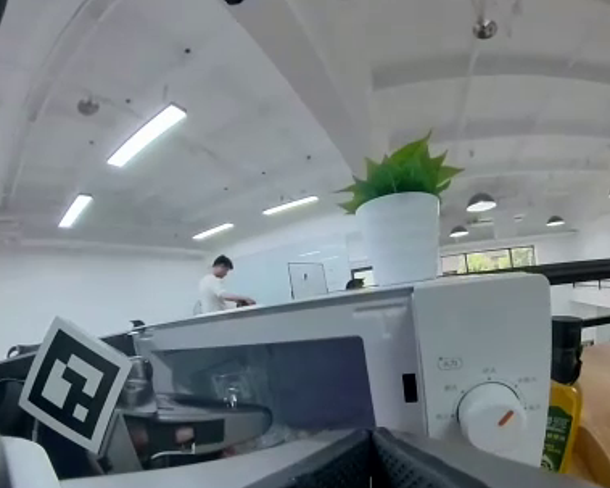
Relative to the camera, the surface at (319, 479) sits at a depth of 2.1 inches.
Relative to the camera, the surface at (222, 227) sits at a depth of 249.7 inches.
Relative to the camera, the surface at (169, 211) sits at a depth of 233.6 inches.
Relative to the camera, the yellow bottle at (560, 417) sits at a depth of 3.9 inches.
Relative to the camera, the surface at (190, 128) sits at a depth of 146.6 inches.
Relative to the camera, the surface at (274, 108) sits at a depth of 143.7 inches.
